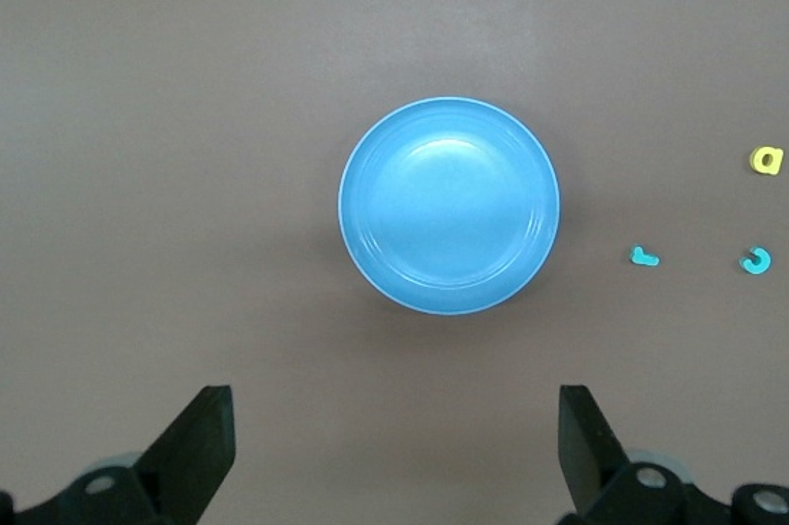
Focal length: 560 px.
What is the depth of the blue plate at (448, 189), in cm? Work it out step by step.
Actual span ≈ 19.7 cm
Opposite edges: (338, 206), (558, 206)
Span in pixels = 558 - 338 = 220 px
Depth = focal length × actual span / span in pixels = 560 × 19.7 / 220 = 50.1 cm
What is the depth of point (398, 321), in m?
0.53
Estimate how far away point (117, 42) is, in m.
0.51
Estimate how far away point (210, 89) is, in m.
0.51
